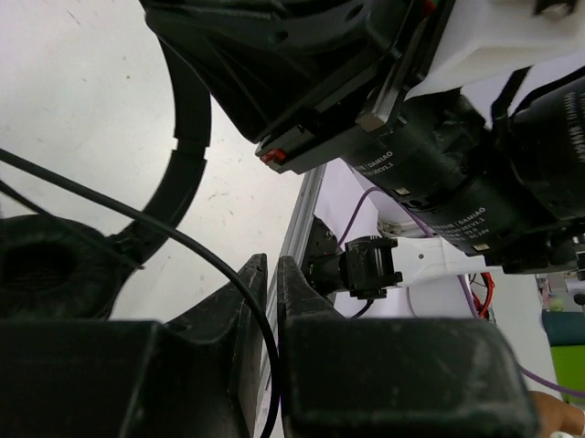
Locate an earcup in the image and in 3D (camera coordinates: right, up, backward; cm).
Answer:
[37, 275], at (-11.6, -2.5, -16.5)

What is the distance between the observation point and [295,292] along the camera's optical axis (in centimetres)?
10.0

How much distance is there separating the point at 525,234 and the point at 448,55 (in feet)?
0.419

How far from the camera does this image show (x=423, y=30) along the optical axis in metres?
0.116

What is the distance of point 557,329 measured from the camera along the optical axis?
6.804ft

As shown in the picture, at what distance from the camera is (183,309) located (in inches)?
15.05

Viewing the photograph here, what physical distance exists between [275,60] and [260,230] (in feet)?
1.245

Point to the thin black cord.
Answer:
(200, 249)

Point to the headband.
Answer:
[187,137]

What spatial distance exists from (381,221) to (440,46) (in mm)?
772

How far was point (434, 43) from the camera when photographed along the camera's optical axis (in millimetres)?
112

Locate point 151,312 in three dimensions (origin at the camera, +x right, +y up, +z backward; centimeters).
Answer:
(-13.3, -8.9, -35.3)

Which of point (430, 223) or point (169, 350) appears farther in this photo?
point (430, 223)

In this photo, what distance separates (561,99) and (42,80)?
37.8 centimetres

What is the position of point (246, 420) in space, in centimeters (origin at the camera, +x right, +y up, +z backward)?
(-0.9, -4.4, -7.9)

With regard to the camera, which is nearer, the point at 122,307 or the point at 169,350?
the point at 169,350

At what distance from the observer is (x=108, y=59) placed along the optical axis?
1.226ft

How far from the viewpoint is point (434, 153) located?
0.514 ft

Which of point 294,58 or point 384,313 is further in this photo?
point 384,313

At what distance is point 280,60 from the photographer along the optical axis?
141mm
